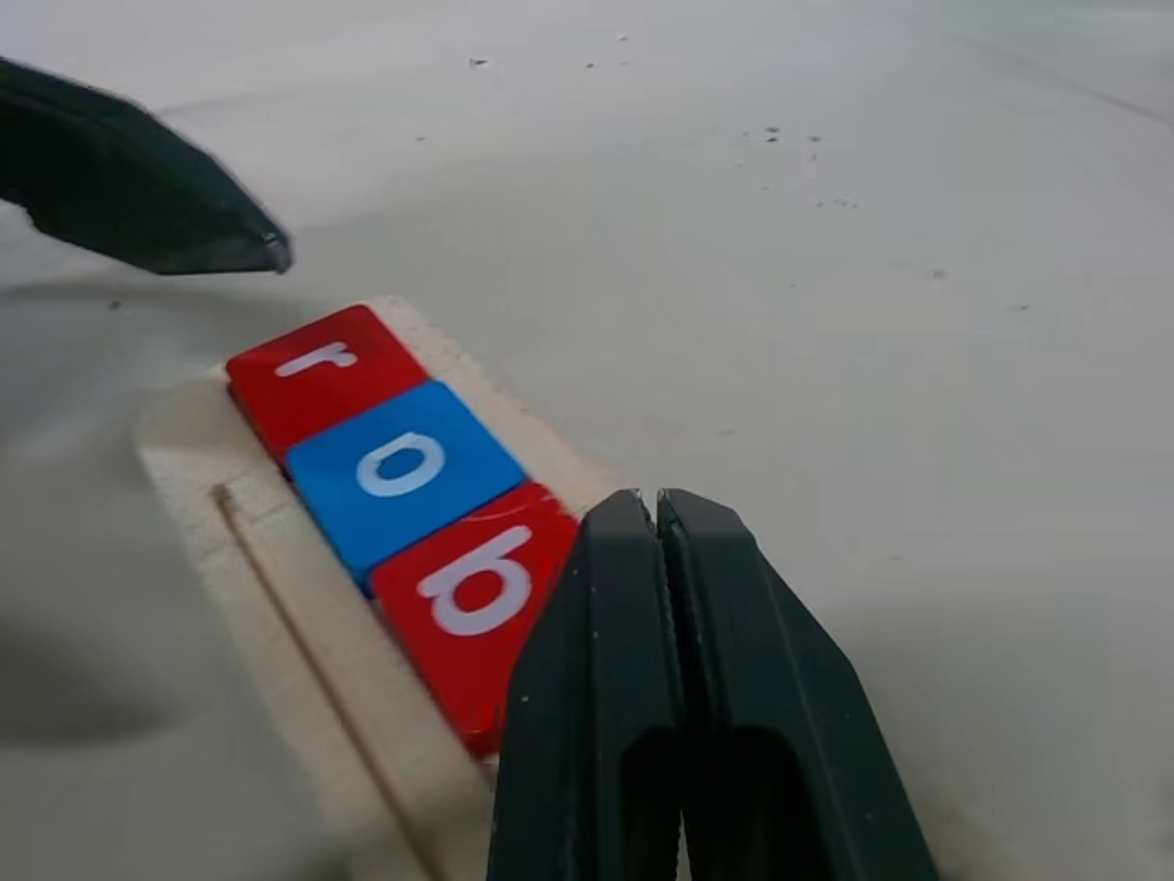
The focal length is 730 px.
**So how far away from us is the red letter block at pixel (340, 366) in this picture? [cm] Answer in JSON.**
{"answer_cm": 13.3}

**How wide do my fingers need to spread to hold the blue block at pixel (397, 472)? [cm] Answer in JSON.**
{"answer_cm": 3.1}

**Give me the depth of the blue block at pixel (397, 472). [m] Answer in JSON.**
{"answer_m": 0.115}

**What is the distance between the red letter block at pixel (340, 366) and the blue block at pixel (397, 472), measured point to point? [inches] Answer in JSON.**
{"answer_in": 1.2}

